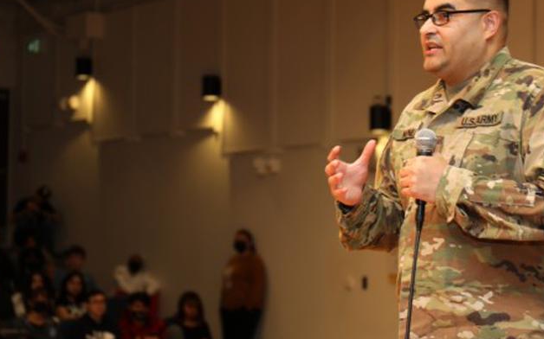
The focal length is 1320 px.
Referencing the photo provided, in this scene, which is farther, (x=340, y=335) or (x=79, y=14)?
(x=79, y=14)

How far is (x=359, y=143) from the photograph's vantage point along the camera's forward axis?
13087 millimetres

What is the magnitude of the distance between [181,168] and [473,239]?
1290cm

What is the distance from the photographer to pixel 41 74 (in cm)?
1888

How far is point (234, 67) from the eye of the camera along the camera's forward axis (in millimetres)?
15038

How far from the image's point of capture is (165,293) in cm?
1588

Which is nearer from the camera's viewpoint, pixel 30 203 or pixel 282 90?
pixel 282 90

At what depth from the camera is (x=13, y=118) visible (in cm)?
1957

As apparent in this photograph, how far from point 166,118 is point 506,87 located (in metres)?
13.1

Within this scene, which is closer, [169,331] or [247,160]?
[169,331]

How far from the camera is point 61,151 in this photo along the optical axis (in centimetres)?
1839

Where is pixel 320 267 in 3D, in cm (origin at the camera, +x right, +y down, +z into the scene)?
(51, 102, 1360)

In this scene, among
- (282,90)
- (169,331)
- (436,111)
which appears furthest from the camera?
(282,90)

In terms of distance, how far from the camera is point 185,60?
15.9m

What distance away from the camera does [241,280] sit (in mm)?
14138

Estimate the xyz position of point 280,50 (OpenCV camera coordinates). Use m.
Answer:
(0.09, -1.30, 14.36)

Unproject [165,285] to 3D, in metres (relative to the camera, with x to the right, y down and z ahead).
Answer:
(-1.28, 1.41, 15.87)

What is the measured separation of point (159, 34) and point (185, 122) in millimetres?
1313

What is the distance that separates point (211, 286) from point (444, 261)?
1211cm

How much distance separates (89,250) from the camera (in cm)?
1756

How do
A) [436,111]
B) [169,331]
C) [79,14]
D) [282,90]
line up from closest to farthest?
[436,111] → [169,331] → [282,90] → [79,14]

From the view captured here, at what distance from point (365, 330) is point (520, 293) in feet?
32.7

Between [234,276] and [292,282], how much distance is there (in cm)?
66
